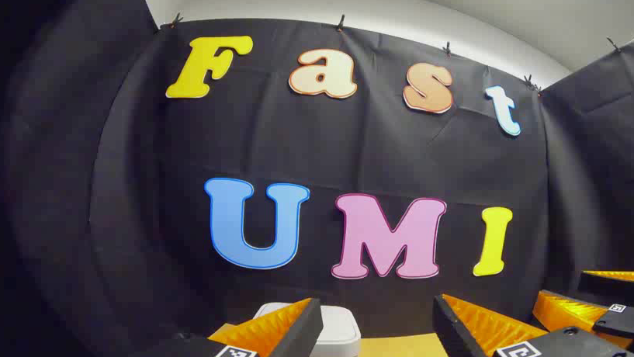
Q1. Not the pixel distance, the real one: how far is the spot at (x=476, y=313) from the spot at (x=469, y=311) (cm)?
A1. 0.5

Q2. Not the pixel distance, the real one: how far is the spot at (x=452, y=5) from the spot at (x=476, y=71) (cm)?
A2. 153.7

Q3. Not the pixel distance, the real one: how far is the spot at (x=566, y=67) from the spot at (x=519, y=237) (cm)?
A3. 255.0

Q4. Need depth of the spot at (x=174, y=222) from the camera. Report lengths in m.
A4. 0.751

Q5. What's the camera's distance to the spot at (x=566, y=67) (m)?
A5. 1.346

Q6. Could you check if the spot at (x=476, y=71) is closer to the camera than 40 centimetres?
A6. no

